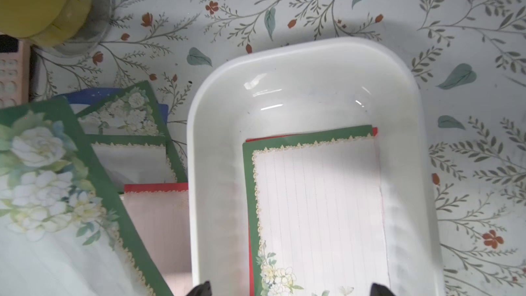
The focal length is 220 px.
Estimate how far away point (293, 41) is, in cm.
22.4
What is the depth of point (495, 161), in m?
0.190
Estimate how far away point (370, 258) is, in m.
0.195
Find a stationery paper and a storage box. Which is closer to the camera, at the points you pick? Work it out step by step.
Stationery paper: at (317, 223), depth ≈ 20.5 cm
Storage box: at (197, 196), depth ≈ 16.7 cm
Depths: 16.7 < 20.5
Answer: storage box
